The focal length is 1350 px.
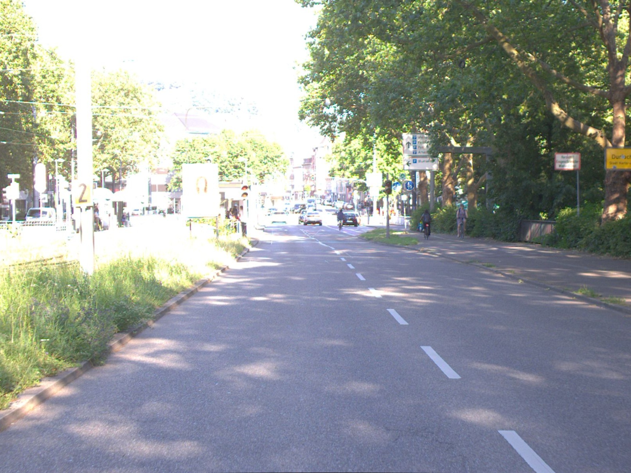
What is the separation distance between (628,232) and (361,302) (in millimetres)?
20256

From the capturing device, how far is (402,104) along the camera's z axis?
196ft

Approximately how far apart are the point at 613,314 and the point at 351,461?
13322mm

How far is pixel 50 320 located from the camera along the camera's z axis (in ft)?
40.9

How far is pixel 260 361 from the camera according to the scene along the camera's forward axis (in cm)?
1367

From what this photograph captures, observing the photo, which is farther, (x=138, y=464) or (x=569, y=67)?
(x=569, y=67)

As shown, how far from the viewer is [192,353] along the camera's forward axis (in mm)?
14445

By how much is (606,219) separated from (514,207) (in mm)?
16332

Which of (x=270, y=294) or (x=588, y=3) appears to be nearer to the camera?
(x=270, y=294)

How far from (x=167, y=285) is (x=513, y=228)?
43.4 metres

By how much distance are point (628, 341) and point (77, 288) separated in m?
6.61

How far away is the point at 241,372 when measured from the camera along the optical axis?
12.8 meters

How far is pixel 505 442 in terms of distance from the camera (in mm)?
8991

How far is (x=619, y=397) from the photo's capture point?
37.2 feet

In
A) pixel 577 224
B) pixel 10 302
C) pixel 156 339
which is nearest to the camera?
pixel 10 302

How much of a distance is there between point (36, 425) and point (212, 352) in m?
5.19

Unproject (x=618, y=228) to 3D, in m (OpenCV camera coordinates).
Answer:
(9.38, -0.27, 41.77)

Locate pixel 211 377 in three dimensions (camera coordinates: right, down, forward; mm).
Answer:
(-946, 1269, 12281)

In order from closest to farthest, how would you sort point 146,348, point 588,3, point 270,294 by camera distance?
point 146,348, point 270,294, point 588,3

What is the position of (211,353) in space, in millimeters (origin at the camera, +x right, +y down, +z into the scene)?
(-1111, 1243, 14423)

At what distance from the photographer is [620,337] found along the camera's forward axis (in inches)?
670

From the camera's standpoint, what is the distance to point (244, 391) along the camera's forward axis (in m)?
11.5

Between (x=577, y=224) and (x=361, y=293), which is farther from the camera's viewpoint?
(x=577, y=224)
